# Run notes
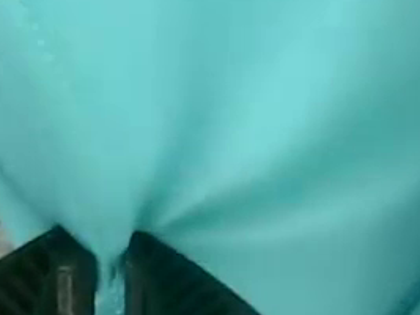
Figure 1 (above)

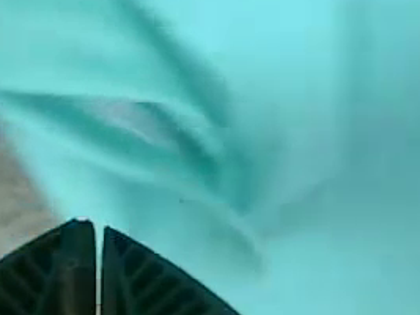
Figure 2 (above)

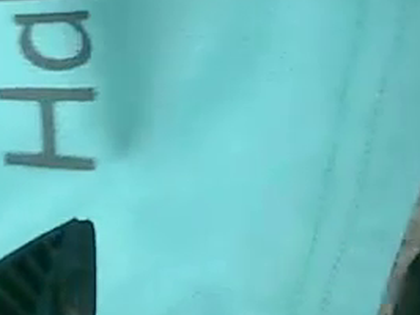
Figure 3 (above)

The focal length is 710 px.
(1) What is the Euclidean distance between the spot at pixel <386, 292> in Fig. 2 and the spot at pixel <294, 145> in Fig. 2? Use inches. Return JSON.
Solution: {"estimate_in": 2}
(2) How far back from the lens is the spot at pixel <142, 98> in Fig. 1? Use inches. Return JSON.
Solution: {"estimate_in": 4}
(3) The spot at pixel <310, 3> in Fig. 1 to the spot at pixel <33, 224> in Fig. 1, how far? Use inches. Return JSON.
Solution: {"estimate_in": 2}
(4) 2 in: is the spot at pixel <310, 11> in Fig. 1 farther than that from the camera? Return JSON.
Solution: {"estimate": true}
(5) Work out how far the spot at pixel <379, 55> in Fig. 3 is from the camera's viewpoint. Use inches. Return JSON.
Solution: {"estimate_in": 5}
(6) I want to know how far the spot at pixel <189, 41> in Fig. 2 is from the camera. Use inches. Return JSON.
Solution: {"estimate_in": 6}
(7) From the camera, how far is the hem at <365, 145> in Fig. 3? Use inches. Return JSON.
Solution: {"estimate_in": 5}
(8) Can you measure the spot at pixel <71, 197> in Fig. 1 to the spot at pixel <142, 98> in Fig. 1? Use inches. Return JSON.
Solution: {"estimate_in": 1}
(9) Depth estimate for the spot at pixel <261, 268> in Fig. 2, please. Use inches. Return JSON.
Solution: {"estimate_in": 7}
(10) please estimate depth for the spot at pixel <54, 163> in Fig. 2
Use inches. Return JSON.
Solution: {"estimate_in": 6}
